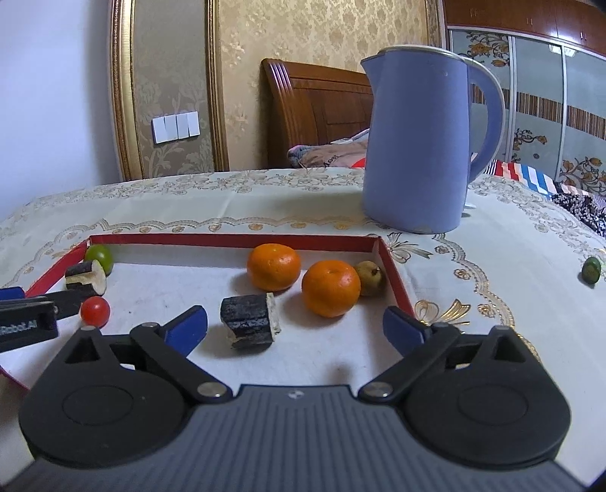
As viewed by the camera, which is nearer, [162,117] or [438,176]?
[438,176]

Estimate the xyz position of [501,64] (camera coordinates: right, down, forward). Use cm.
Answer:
(238.1, -202.4, 210.3)

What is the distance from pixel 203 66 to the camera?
86.2 centimetres

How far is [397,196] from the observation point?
332mm

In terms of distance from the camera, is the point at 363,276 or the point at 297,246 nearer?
the point at 363,276

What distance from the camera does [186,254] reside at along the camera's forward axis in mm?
266

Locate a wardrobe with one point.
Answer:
(538,95)

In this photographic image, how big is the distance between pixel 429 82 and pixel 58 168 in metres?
1.05

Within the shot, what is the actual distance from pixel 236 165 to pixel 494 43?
335.8 cm

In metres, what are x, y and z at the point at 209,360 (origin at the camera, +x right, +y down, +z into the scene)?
(-0.057, 0.081, 0.173)

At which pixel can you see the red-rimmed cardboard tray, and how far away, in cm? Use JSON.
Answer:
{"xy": [235, 239], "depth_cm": 25.9}

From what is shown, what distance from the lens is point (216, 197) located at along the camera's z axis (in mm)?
454

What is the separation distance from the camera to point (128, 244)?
26.6 centimetres

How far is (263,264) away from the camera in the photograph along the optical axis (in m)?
0.22

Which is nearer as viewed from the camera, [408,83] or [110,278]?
[110,278]

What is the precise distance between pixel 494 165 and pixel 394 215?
6.569 feet

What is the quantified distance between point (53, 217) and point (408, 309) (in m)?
0.64

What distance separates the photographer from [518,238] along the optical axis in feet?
1.01

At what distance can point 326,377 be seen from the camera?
0.16 m
